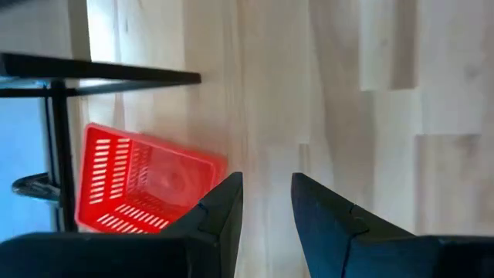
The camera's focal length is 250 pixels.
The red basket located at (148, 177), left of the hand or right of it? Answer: Left
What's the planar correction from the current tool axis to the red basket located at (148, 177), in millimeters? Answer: Left: 133 mm, down: 90 mm
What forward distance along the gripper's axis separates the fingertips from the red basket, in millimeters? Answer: About 174 mm
